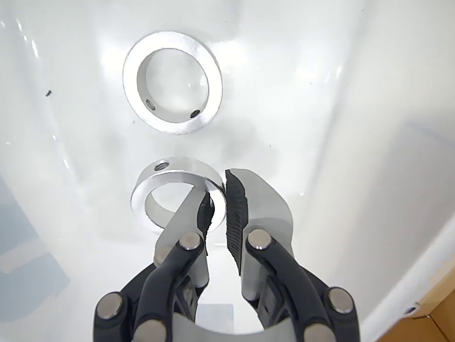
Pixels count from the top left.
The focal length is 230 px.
Measured across, the metal flanged bushing located at [157, 117] comes to 49 millimeters.
The photo places the metal flanged bushing located at [157, 117] at a depth of 120 millimeters.
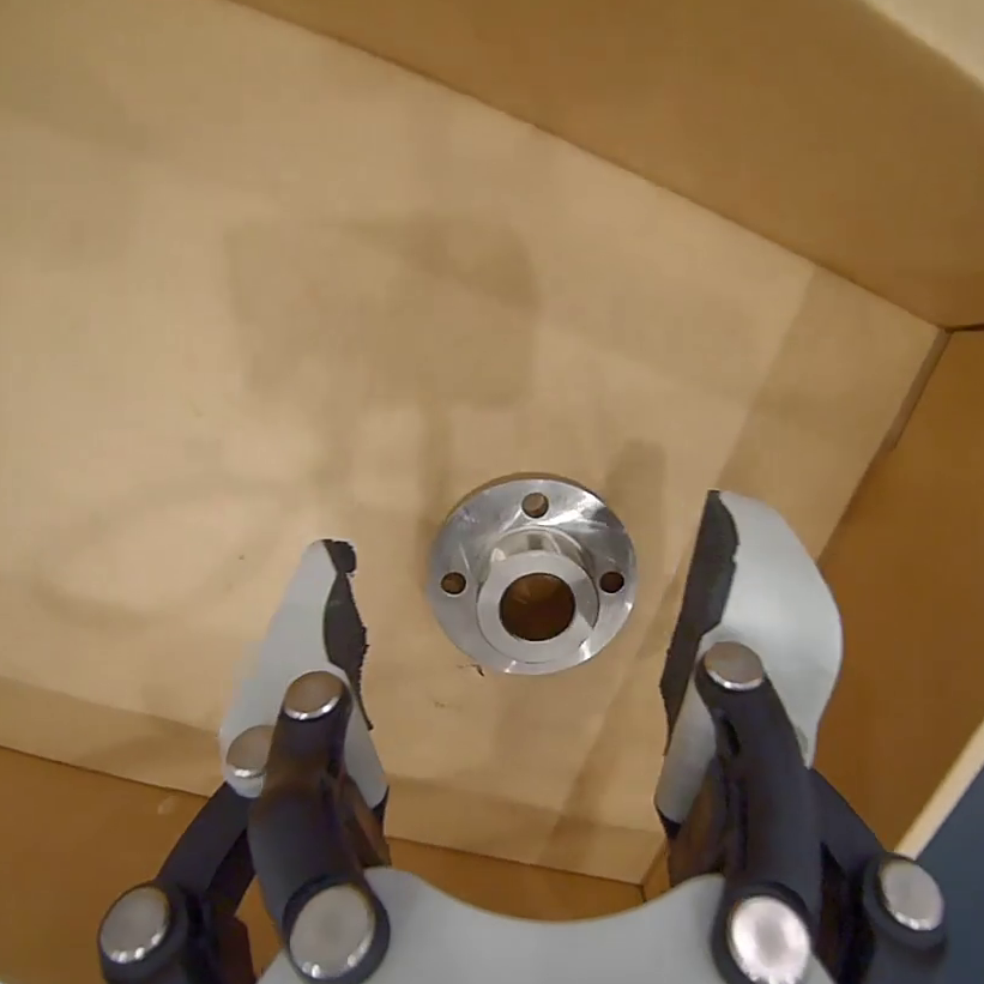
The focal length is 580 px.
The photo places the metal flanged bushing located at [531, 566] at a depth of 140 millimeters.
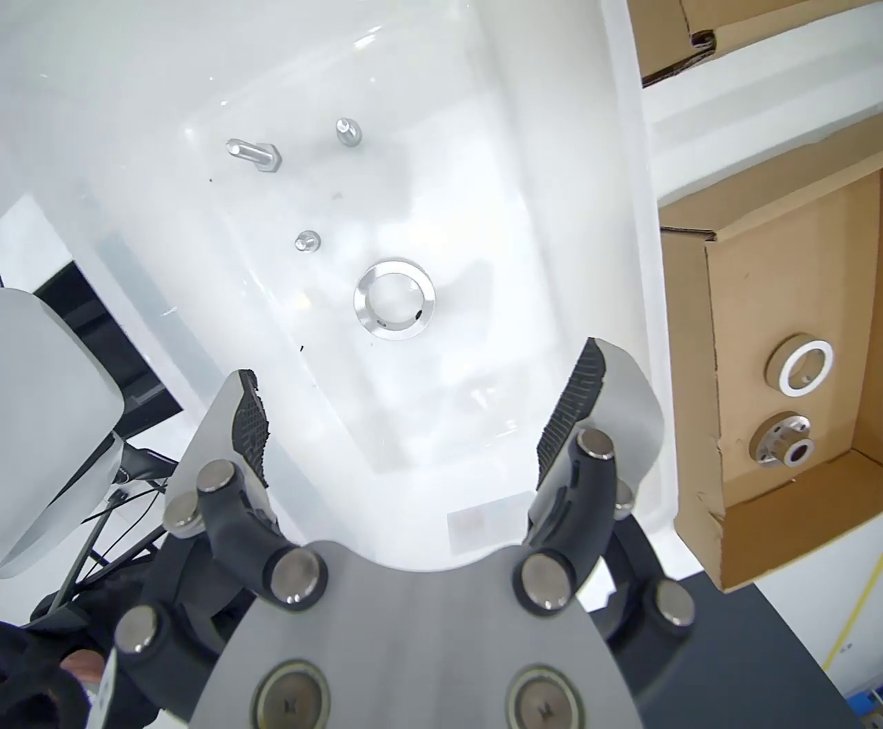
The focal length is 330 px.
The photo places the box located at [774, 251] at a depth of 210 millimeters.
